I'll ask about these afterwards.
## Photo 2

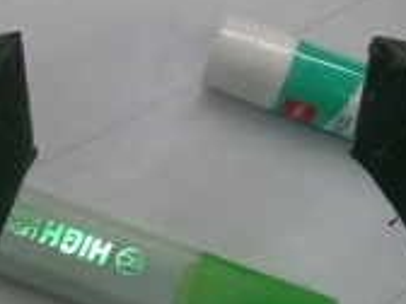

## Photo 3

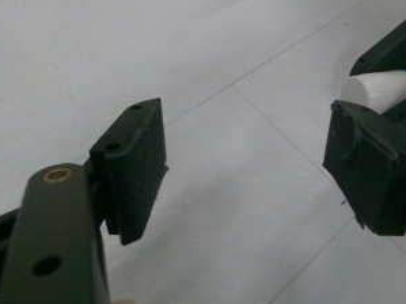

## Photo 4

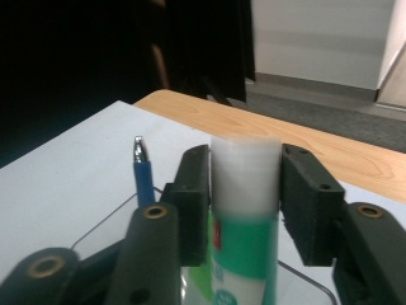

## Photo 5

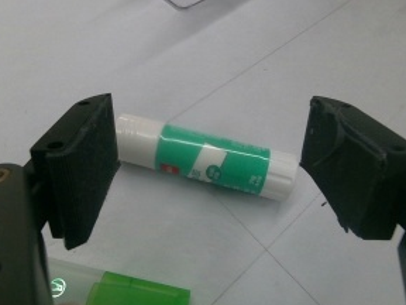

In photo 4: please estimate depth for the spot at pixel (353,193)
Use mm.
266

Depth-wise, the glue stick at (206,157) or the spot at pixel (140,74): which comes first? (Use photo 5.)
glue stick at (206,157)

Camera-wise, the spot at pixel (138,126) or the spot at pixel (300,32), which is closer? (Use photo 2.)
spot at pixel (138,126)

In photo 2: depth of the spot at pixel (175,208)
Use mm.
164

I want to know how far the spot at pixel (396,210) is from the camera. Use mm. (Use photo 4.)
242

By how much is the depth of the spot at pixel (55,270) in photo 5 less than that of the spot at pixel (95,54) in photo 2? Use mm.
49

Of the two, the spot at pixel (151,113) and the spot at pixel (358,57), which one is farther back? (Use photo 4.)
spot at pixel (358,57)

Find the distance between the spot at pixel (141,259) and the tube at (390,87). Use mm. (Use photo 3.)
135

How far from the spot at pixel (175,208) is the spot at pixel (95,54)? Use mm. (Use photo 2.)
65

